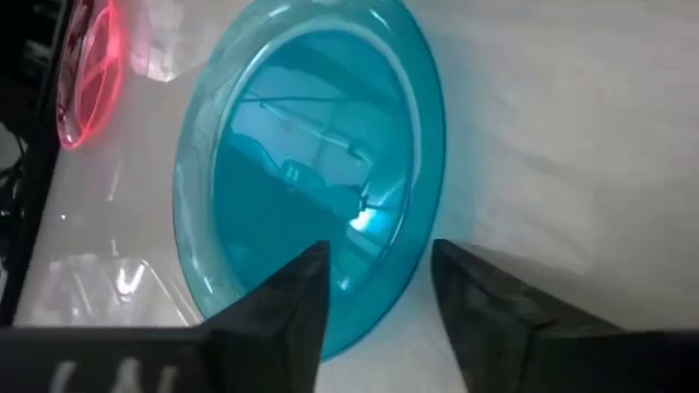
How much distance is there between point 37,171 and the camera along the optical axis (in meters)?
0.396

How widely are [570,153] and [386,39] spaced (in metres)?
0.066

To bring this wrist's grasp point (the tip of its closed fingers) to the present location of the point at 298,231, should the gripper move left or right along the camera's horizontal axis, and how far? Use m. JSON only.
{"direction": "left", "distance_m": 0.031}

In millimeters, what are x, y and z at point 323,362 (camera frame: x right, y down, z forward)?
(-10, 59, 127)

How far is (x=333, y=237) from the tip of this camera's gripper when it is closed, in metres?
0.023

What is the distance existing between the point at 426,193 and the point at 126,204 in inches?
9.68

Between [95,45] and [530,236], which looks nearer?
[530,236]

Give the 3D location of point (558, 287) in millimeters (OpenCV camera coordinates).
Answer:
(49, 21, 84)

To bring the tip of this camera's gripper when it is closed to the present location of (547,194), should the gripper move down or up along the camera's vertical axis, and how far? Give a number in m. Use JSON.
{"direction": "up", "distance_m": 0.020}

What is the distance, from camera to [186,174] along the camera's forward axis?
0.597 feet

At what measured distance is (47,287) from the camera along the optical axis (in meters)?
0.365

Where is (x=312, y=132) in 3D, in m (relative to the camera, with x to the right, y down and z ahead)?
(-0.015, -0.026, 0.136)

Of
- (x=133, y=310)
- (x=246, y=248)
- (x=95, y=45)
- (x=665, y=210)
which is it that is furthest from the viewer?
(x=95, y=45)

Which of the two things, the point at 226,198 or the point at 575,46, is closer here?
the point at 575,46

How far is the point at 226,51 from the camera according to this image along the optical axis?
16.9cm

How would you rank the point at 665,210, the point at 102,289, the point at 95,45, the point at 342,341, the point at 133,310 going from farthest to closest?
the point at 95,45, the point at 102,289, the point at 133,310, the point at 342,341, the point at 665,210

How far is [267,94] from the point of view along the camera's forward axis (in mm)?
155

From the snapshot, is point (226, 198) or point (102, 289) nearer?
point (226, 198)

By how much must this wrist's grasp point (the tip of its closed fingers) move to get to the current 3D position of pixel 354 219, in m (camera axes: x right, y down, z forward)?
(-0.009, -0.012, 0.010)

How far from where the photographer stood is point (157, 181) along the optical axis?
0.232 m

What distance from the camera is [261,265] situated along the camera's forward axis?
0.148 meters

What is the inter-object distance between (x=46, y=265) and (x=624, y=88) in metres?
0.500

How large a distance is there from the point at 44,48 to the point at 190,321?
1.357 ft

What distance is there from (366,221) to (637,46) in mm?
82

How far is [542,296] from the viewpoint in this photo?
6.9cm

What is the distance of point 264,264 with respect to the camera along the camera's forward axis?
0.147m
